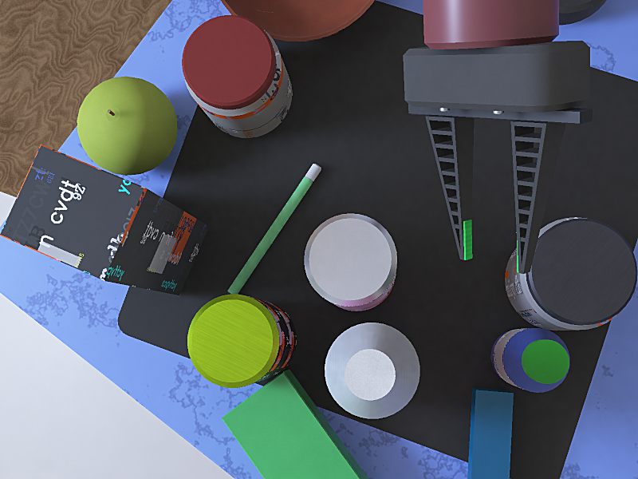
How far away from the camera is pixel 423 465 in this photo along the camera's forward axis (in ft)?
2.244

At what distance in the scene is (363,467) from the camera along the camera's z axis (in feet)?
2.256

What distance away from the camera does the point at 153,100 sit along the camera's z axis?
2.209 ft

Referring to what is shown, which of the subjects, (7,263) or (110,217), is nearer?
(110,217)

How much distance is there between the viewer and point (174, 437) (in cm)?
154.6

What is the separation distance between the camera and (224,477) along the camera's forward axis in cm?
153.0

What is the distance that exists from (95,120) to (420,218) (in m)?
0.279

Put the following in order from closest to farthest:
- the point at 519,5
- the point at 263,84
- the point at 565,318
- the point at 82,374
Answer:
the point at 519,5 → the point at 565,318 → the point at 263,84 → the point at 82,374

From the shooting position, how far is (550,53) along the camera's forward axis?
357 millimetres

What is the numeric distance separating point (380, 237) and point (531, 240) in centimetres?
19.3

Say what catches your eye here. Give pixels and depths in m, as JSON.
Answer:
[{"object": "jar", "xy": [573, 276], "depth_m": 0.589}, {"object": "box", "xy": [104, 224], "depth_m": 0.532}, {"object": "bottle", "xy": [372, 370], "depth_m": 0.494}, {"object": "pen", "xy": [274, 230], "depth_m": 0.708}]

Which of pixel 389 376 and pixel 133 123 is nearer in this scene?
pixel 389 376

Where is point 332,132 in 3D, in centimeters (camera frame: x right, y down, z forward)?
(1.1, -9.3, 72.2)

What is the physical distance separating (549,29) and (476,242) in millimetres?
340

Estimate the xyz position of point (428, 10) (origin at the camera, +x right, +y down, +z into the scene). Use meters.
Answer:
(0.051, -0.106, 0.387)

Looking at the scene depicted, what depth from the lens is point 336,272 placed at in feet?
1.920

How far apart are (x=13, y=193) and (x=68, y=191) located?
894mm

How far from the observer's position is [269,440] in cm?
65.4
